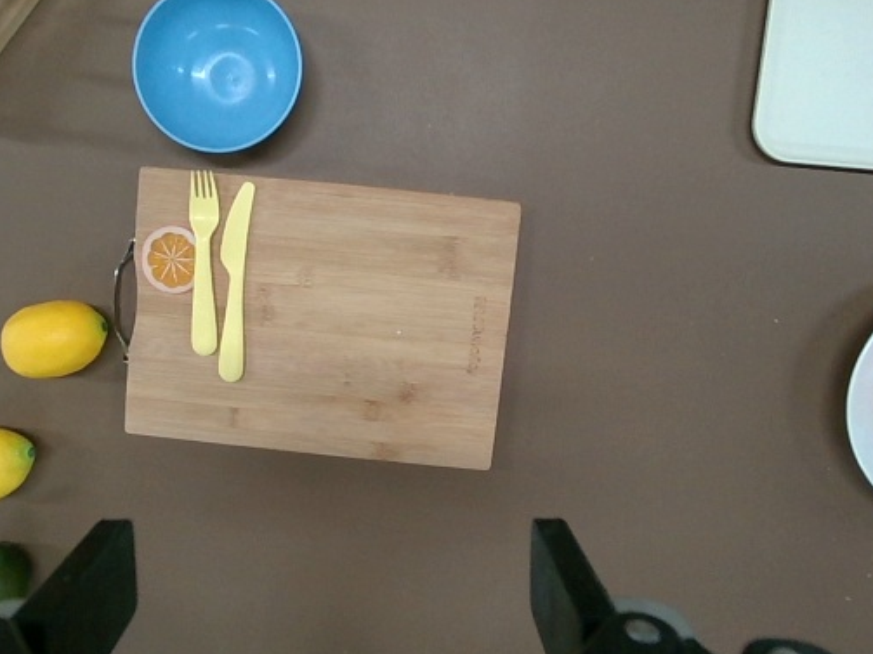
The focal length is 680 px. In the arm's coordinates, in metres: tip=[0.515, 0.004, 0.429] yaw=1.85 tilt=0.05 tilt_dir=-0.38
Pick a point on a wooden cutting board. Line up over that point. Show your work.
Wooden cutting board: at (377, 290)
Going straight down, the gripper lands at: (380, 289)
Offset right in the picture ≈ -0.002 m
Offset up in the picture ≈ -0.001 m
Picture right, in the arm's axes = (cos(yaw), sin(yaw)) = (cos(1.85), sin(1.85)) = (-0.276, 0.961)
Picture up, in the arm's axes = (-sin(yaw), cos(yaw)) = (-0.961, -0.276)
Move = offset right × picture right + offset up × picture up = -0.002 × (-0.276, 0.961) + (-0.001) × (-0.961, -0.276) = (0.002, -0.002) m
New position = tip + move = (0.515, 0.004) + (0.002, -0.002) = (0.517, 0.002) m
Distance to move = √(0.002² + (-0.002)²) = 0.003 m
Lined up before moving (within 0.02 m)? 0.003 < 0.02, so yes
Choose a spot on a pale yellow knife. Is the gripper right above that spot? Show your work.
Pale yellow knife: at (235, 245)
Going straight down, the gripper lands at: (380, 289)
Offset right in the picture ≈ -0.124 m
Offset up in the picture ≈ 0.040 m
Picture right, in the arm's axes = (cos(yaw), sin(yaw)) = (cos(1.85), sin(1.85)) = (-0.276, 0.961)
Picture up, in the arm's axes = (-sin(yaw), cos(yaw)) = (-0.961, -0.276)
Move = offset right × picture right + offset up × picture up = -0.124 × (-0.276, 0.961) + 0.040 × (-0.961, -0.276) = (-0.004, -0.130) m
New position = tip + move = (0.515, 0.004) + (-0.004, -0.130) = (0.511, -0.126) m
Distance to move = √((-0.004)² + (-0.130)²) = 0.130 m
Lined up (within 0.02 m)? 0.130 ≥ 0.02, so no
